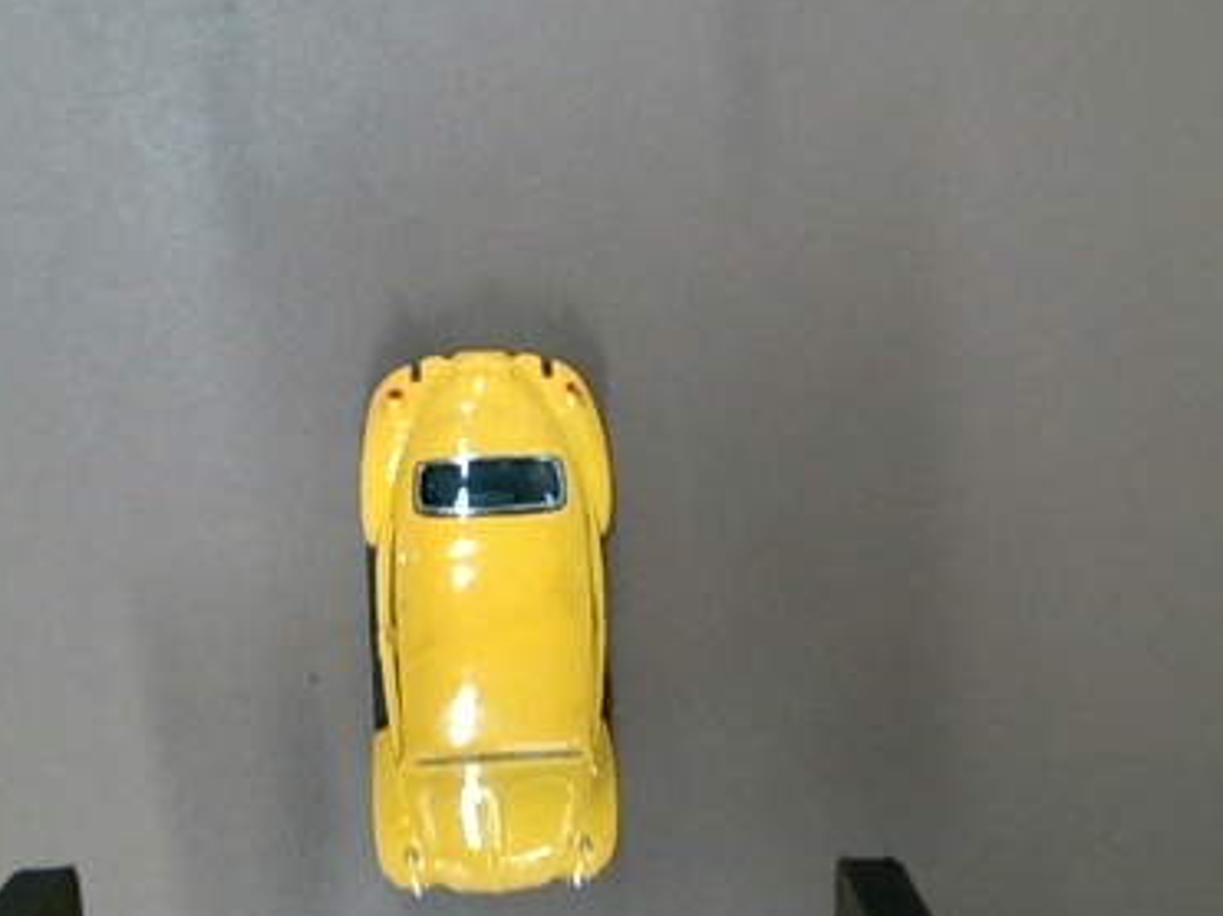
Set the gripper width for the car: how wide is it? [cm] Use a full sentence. Measured across, the car comes to 4 centimetres.
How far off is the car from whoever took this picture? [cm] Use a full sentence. The distance between the lens and the car is 22 centimetres.
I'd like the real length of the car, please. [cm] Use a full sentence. Along its longest axis, the car measures 10 centimetres.
